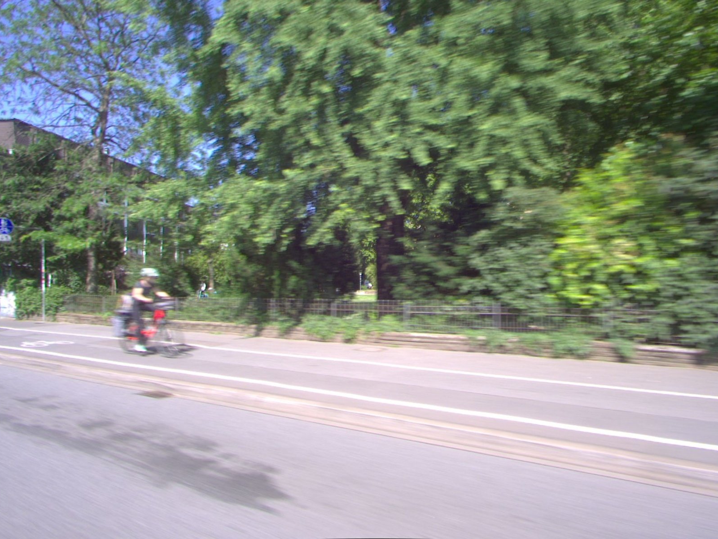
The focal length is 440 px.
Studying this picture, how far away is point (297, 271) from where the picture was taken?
11.6 meters

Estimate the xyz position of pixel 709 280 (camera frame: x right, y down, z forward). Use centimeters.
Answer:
(589, 18, 719)

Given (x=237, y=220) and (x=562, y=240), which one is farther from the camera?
(x=237, y=220)

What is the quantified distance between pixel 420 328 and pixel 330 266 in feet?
9.78

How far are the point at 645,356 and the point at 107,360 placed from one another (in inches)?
384

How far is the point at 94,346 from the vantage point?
33.8 ft

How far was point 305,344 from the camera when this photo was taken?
10596 mm

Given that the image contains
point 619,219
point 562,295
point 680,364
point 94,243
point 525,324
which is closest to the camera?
point 680,364

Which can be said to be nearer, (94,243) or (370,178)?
(370,178)

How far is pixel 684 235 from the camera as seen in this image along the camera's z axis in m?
7.37

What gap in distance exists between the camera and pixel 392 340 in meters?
9.93

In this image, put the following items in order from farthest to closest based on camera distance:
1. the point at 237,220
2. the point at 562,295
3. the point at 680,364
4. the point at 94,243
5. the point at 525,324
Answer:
the point at 94,243 → the point at 237,220 → the point at 525,324 → the point at 562,295 → the point at 680,364

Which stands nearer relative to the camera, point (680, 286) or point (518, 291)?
point (680, 286)

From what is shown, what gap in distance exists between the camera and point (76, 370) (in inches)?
316

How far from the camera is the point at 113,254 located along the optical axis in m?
21.9

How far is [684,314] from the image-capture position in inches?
278

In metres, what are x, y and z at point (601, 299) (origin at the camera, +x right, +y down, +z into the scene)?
(4.47, 0.52, 7.94)

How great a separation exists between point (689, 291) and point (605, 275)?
1316mm

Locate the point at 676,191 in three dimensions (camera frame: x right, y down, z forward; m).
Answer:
(5.75, -1.36, 7.80)

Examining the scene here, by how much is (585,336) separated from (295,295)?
23.1 feet

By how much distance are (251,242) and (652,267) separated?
851 centimetres

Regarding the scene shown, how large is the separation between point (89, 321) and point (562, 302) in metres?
16.0

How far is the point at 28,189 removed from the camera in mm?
18580
